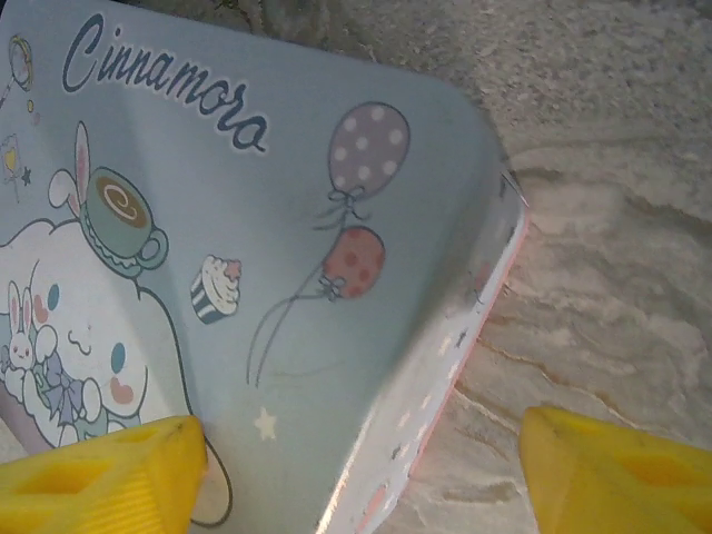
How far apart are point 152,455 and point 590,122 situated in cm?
13.7

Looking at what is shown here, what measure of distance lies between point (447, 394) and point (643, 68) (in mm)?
110

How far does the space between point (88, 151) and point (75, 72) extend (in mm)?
25

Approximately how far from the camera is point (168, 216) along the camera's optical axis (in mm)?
101

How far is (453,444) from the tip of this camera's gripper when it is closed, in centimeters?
6.0

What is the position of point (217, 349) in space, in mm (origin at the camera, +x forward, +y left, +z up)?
(92, 30, -17)

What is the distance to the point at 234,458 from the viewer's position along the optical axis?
0.09 meters

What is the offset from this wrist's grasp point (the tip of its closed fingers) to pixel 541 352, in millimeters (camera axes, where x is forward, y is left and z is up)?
(36, -54, 10)

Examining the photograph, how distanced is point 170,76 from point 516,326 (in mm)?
117

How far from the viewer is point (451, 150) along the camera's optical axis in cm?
7.5

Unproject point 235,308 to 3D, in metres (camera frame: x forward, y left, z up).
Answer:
(0.090, 0.025, -0.009)

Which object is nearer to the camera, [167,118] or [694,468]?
[694,468]

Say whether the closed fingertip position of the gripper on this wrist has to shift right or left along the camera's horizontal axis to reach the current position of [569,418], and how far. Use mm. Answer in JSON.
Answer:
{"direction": "right", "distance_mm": 40}

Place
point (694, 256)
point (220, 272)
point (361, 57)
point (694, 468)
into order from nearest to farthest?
1. point (694, 468)
2. point (220, 272)
3. point (694, 256)
4. point (361, 57)

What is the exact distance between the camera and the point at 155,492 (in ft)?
0.24

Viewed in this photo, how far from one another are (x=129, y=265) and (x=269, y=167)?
0.05 meters

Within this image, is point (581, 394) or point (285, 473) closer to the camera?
point (285, 473)

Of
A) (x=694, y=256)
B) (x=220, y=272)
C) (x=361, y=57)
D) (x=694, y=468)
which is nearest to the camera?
(x=694, y=468)

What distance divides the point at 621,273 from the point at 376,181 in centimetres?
8.3

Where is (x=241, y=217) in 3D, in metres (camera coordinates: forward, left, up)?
(0.091, 0.024, 0.010)

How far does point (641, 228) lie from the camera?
11.8 cm

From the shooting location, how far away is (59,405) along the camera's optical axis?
0.12m

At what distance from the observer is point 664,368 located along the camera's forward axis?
0.12 meters

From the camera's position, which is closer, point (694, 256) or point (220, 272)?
point (220, 272)

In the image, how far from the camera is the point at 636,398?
11.7cm

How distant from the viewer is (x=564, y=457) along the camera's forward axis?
0.245 feet

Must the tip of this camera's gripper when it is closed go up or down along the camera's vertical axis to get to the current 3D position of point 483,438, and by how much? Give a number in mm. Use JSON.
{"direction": "down", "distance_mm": 19}
